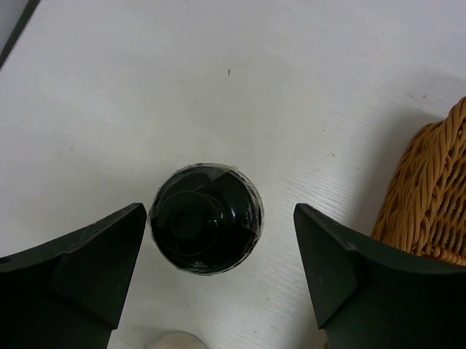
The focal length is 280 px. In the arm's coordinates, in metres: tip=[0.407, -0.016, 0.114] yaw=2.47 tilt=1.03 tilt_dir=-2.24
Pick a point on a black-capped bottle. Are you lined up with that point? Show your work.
Black-capped bottle: pixel (206, 218)
Where the gripper would land if lowered vertically: (218, 210)
Error right in the picture ≈ -0.003 m
Error up in the picture ≈ -0.005 m
Picture right, in the arm's axes = (cos(yaw), sin(yaw)) = (cos(2.47), sin(2.47)) = (-0.783, 0.622)
Picture up, in the arm's axes = (-sin(yaw), cos(yaw)) = (-0.622, -0.783)
Move = error right · picture right + error up · picture up = -0.003 · (-0.783, 0.622) + (-0.005) · (-0.622, -0.783) = (0.005, 0.002) m
Goal = tip + move = (0.407, -0.016) + (0.005, 0.002) = (0.412, -0.014) m
Length of the move = √(0.005² + 0.002²) = 0.005 m
Lined up (within 0.02 m)? 0.005 < 0.02, so yes
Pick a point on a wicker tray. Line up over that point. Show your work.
Wicker tray: pixel (429, 196)
Where the gripper would land if lowered vertically: (218, 210)
Error right in the picture ≈ 0.137 m
Error up in the picture ≈ 0.009 m
Picture right, in the arm's axes = (cos(yaw), sin(yaw)) = (cos(2.47), sin(2.47)) = (-0.783, 0.622)
Picture up, in the arm's axes = (-sin(yaw), cos(yaw)) = (-0.622, -0.783)
Move = error right · picture right + error up · picture up = 0.137 · (-0.783, 0.622) + 0.009 · (-0.622, -0.783) = (-0.113, 0.078) m
Goal = tip + move = (0.407, -0.016) + (-0.113, 0.078) = (0.294, 0.062) m
Length of the move = √((-0.113)² + 0.078²) = 0.137 m
Lined up already (within 0.02 m)? 0.137 ≥ 0.02, so no
